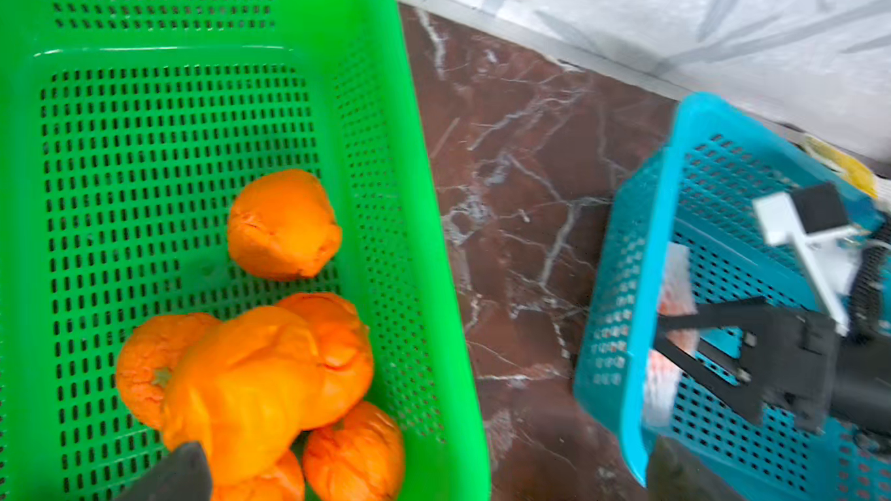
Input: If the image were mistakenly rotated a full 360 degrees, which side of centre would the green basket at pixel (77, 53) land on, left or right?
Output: left
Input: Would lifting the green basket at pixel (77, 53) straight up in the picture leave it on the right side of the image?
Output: no
